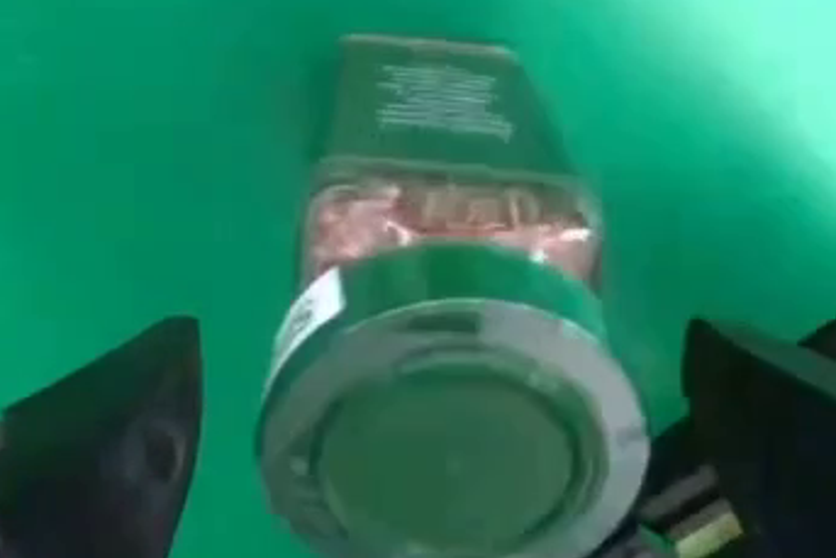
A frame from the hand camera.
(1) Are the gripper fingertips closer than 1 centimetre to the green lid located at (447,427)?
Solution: no
